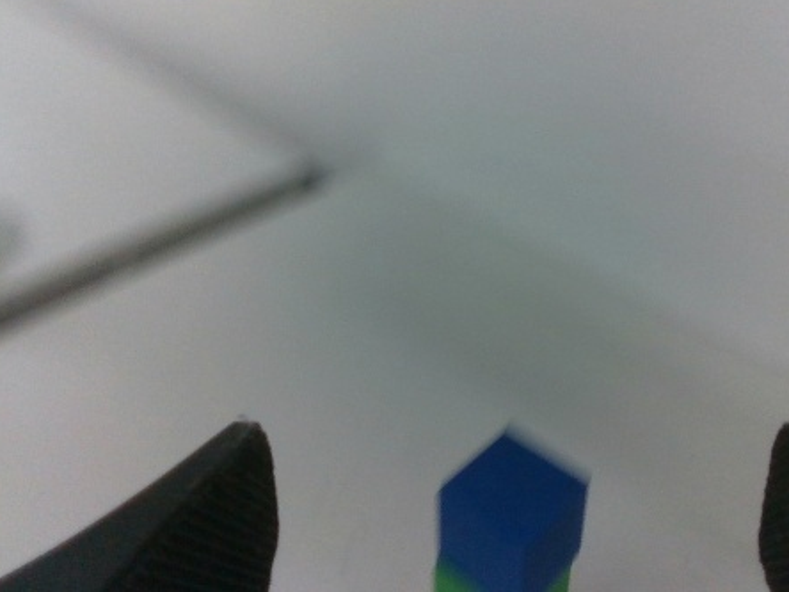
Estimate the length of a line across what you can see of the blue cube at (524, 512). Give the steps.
Physical size ≈ 6.5 cm
Opposite edges: (439, 508), (583, 516)
Size in pixels = √((583 - 439)² + (516 - 508)²) = 144 px
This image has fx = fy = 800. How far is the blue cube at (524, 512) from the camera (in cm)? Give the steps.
Depth = focal length × physical size / size in pixels = 800 × 6.5 / 144 = 36.1 cm
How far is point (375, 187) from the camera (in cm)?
85.6
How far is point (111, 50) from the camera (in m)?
1.142
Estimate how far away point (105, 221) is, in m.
0.799
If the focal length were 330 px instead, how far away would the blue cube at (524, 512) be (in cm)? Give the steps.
Depth = focal length × physical size / size in pixels = 330 × 6.5 / 144 = 14.9 cm
